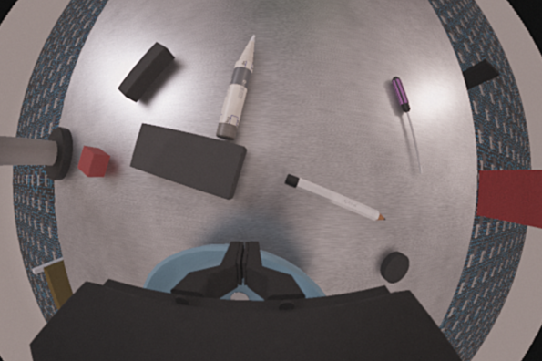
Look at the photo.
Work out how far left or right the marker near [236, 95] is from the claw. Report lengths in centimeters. For the fingers to line up with the marker near [236, 95], the hand should shift 1.4 centimeters to the left.
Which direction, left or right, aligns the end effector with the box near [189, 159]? Relative to the end effector, the box near [189, 159] falls on the left.
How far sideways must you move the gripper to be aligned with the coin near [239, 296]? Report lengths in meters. The sideways correction needed to align the end effector with the coin near [239, 296] is 0.015 meters to the left.
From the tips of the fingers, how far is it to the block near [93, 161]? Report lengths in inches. The block near [93, 161] sits 8.2 inches from the gripper's fingertips.
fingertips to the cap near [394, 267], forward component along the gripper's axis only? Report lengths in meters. Along where the gripper points, the separation between its tips and the cap near [394, 267] is 0.049 meters.
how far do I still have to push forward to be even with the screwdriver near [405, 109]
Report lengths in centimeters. The forward distance from the fingertips along the approach axis to the screwdriver near [405, 109] is 8.9 centimeters.
